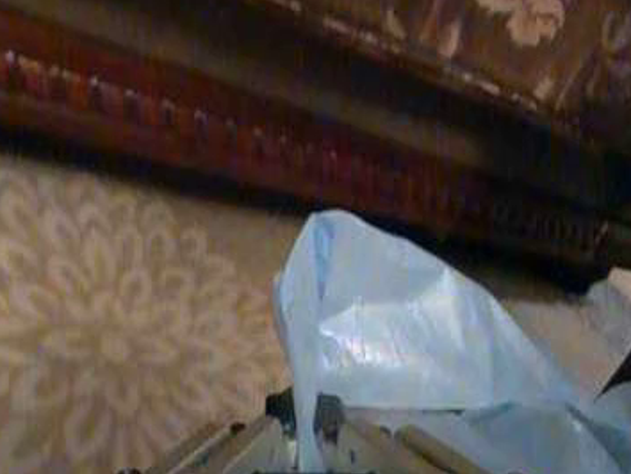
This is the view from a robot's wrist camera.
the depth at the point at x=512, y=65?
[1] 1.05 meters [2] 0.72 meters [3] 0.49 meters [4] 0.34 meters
2
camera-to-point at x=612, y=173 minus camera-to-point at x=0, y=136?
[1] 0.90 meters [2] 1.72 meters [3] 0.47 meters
3
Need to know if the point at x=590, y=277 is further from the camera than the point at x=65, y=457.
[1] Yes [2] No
1
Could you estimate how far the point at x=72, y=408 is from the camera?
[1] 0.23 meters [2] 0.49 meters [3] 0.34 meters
2
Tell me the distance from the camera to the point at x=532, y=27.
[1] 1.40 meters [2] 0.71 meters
2
